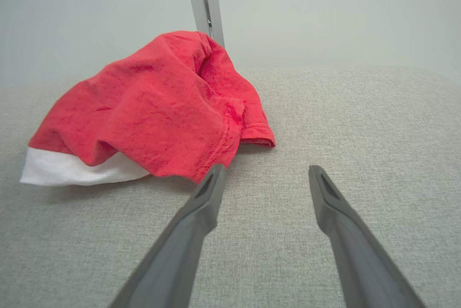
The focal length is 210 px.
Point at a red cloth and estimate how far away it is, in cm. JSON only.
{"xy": [167, 107], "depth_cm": 17.0}
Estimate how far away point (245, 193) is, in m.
0.185
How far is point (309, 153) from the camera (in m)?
0.217
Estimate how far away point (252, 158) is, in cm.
21.5
